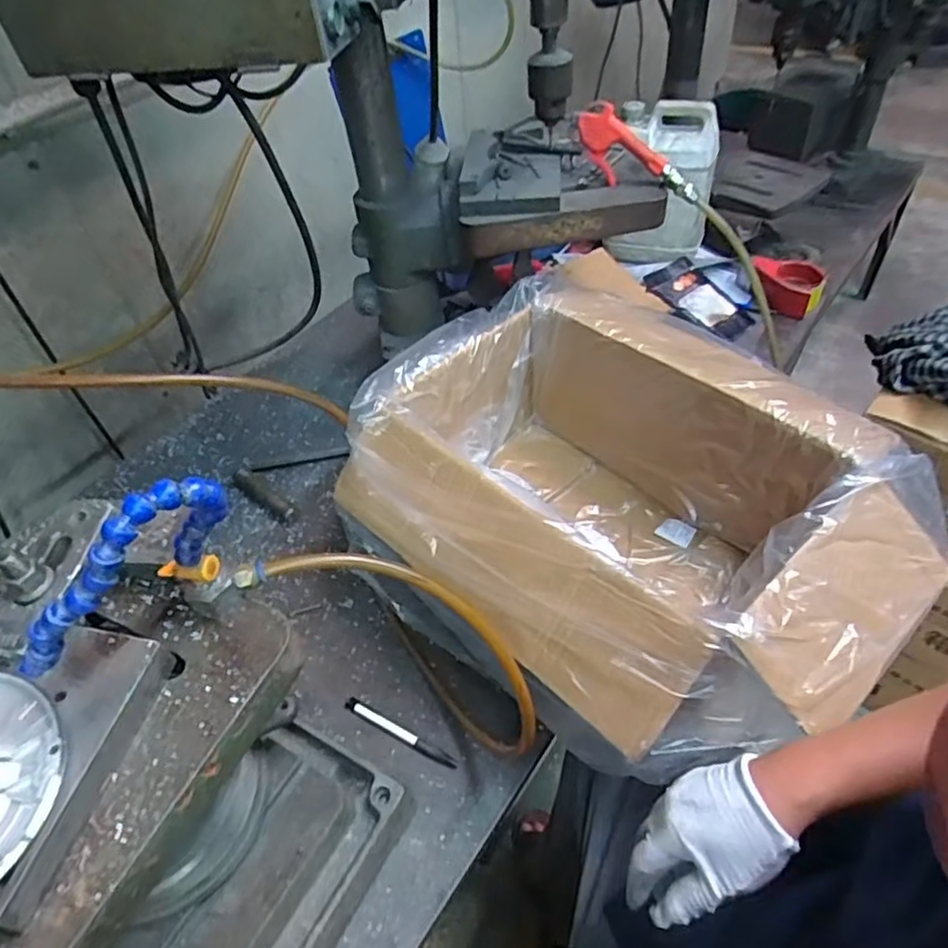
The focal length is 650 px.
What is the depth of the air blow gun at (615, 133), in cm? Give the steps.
Endpoints: (594, 104), (693, 203)
Physical span ≈ 17.9 cm
Span in pixels = √((693 − 594)² + (203 − 104)²) = 140 px
Distance = focal length × physical span / span in pixels = 650 × 17.9 / 140 = 83.1 cm
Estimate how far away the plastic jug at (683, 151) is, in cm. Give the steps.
Endpoints: (675, 100), (653, 264)
Physical span ≈ 29.7 cm
Span in pixels = √((675 − 653)² + (264 − 100)²) = 165 px
Distance = focal length × physical span / span in pixels = 650 × 29.7 / 165 = 117.0 cm
